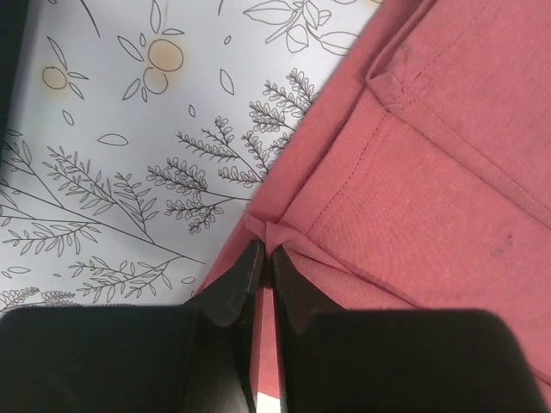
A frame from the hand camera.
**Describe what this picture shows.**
Black gripper fingers are pinching the edge of a salmon-pink piece of fabric lying on a white surface printed with leafy branches.

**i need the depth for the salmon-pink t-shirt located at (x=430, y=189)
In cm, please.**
Around 15 centimetres.

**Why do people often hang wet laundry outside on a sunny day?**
The sun and moving air help it dry faster.

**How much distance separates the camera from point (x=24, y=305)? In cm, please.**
Around 16 centimetres.

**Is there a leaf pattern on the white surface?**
Yes, there is.

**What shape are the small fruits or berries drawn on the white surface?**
They are round.

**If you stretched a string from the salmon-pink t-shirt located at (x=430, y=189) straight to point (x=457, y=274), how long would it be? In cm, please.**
Around 5 centimetres.

